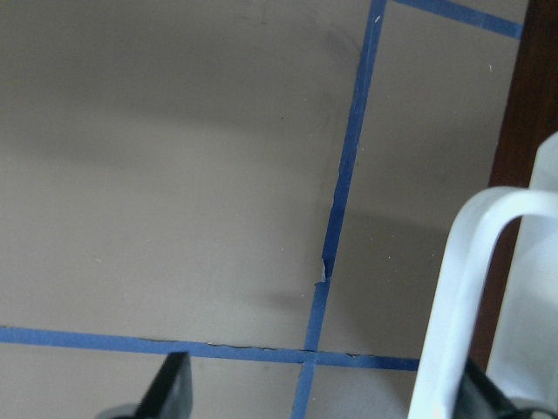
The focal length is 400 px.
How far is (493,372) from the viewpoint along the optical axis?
0.189 metres

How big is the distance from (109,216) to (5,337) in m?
0.095

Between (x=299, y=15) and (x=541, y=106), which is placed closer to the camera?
(x=299, y=15)

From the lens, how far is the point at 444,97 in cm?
27.0

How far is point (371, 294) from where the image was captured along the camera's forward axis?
28.3cm

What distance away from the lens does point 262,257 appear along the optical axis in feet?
0.861

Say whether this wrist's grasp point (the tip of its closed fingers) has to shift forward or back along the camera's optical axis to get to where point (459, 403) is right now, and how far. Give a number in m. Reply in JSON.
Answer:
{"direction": "back", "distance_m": 0.032}

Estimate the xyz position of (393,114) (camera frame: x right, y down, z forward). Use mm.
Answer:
(72, -60, 264)

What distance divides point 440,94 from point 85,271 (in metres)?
0.253

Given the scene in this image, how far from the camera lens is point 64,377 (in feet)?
0.817

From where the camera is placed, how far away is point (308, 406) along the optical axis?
0.941 ft

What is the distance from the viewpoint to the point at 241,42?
0.781 ft

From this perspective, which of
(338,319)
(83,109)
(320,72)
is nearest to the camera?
(83,109)

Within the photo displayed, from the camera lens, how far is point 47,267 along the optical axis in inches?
9.32

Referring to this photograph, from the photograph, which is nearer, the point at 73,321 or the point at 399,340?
the point at 73,321

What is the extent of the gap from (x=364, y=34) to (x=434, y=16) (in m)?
0.050

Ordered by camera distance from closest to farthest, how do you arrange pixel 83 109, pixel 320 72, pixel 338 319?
pixel 83 109 → pixel 320 72 → pixel 338 319

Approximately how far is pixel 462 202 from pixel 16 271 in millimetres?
290

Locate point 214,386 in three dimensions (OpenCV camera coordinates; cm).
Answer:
(-4.7, 12.0, 27.0)

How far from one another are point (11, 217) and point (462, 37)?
299 millimetres

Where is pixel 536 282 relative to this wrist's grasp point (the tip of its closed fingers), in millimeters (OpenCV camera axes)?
(102, -27, 19)

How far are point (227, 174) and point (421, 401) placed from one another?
162 mm

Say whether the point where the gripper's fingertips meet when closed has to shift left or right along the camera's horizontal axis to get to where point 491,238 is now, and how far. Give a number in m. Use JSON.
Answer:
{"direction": "right", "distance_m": 0.064}

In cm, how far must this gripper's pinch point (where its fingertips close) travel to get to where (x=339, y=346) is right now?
13.3

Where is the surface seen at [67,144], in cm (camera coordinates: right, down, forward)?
(-12.3, -3.5, 22.8)

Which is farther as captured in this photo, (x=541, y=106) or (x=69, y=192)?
(x=541, y=106)

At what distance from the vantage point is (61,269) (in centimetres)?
23.8
